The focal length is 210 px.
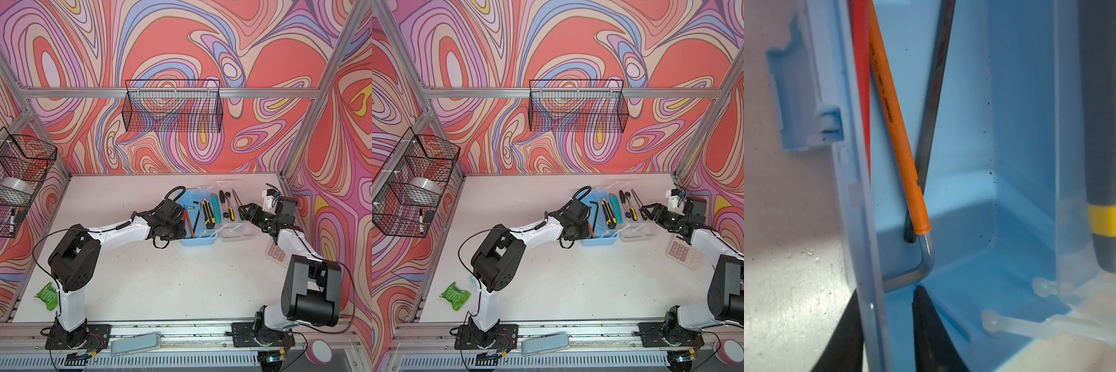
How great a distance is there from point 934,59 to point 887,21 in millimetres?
39

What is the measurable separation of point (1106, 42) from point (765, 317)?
202mm

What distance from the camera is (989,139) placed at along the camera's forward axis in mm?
186

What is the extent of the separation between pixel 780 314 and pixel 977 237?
153mm

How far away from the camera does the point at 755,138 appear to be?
9.3 centimetres

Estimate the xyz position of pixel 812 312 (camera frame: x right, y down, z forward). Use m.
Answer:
(-0.074, 0.074, 0.119)

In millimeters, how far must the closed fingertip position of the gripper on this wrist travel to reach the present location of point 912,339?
34

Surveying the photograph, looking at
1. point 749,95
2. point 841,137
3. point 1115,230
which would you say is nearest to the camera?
point 841,137

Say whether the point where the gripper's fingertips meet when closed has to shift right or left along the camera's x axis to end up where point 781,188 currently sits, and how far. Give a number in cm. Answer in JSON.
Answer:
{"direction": "left", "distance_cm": 6.3}

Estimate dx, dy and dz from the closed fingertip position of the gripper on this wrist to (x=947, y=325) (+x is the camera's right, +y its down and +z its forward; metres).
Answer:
(0.029, 0.022, 0.027)

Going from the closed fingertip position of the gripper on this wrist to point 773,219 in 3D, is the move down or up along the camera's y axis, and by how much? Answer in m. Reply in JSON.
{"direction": "up", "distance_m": 0.032}

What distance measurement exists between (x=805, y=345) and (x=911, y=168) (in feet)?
0.409

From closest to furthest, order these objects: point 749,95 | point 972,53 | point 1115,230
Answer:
point 749,95, point 1115,230, point 972,53

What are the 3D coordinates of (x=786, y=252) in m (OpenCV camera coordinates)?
(-0.083, 0.037, 0.107)

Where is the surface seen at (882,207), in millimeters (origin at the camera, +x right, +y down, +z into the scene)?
(-33, 14, 139)

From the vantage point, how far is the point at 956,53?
0.160m

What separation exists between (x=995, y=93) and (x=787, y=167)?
0.162 metres

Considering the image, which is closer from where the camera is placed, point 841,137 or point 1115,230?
point 841,137

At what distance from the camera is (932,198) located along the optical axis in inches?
6.34

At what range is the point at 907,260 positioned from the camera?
15.4cm

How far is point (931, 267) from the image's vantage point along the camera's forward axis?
0.162 meters

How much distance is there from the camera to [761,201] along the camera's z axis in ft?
0.320

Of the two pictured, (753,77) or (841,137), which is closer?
(841,137)

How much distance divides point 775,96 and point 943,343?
12.8cm

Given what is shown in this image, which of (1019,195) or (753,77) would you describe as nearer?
(753,77)

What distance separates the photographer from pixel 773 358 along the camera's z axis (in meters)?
0.108

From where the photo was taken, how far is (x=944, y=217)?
0.553 ft
